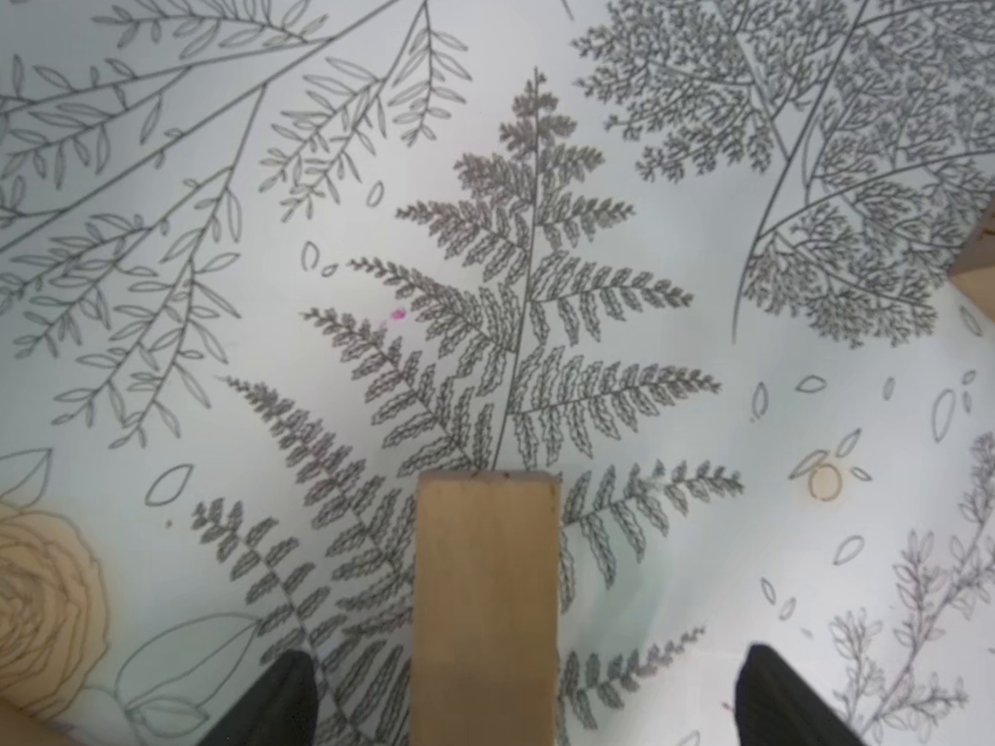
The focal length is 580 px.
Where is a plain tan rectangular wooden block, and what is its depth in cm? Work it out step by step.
Position in the image: (506, 660)
Opposite edges: (413, 667), (556, 672)
Size in the image = sqrt((556 - 413)^2 + (672 - 667)^2) = 143 px
Physical size ≈ 2.5 cm
Depth = focal length * physical size / size in the image = 580 * 2.5 / 143 = 10.1 cm
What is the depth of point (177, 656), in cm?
10.2
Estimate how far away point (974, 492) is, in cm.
12.7
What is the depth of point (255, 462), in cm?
10.6
